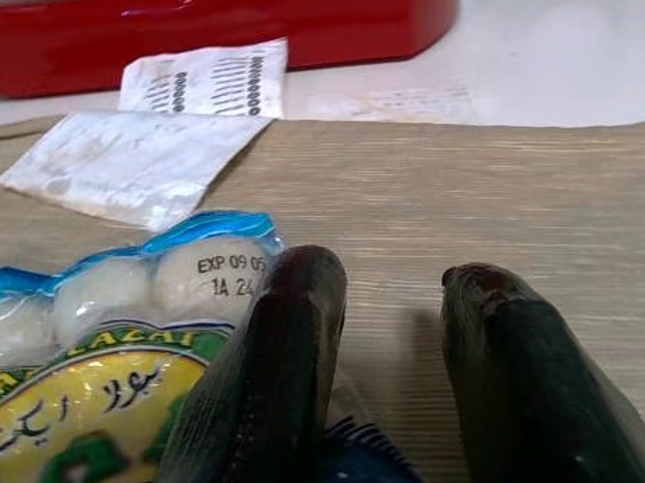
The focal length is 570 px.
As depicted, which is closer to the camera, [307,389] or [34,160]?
[307,389]

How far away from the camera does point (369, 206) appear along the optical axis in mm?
163

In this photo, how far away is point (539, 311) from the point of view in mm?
74

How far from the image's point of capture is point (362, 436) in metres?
0.086

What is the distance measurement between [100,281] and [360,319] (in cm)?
5.6

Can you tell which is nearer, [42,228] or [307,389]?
[307,389]

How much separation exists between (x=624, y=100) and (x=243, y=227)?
0.530ft

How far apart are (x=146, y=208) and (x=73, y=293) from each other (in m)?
0.054

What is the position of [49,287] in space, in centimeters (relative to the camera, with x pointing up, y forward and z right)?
(-1.0, 12.2, -5.8)

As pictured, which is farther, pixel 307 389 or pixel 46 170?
pixel 46 170

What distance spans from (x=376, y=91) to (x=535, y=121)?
0.069m

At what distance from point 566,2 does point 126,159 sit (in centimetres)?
25.5

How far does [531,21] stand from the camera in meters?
0.287

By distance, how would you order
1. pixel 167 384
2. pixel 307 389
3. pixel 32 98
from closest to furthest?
pixel 307 389 < pixel 167 384 < pixel 32 98

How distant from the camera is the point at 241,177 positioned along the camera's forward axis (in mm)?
181

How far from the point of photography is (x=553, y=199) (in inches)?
6.12

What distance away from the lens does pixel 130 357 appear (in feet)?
0.321

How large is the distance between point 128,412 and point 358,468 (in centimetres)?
3.8

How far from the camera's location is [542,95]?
8.65 inches

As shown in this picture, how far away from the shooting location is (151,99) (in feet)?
0.757

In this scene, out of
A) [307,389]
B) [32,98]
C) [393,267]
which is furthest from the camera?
[32,98]

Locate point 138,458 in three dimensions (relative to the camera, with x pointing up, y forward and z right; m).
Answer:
(-0.033, 0.088, -0.028)

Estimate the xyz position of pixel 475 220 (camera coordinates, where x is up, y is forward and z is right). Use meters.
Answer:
(0.006, 0.153, 0.042)
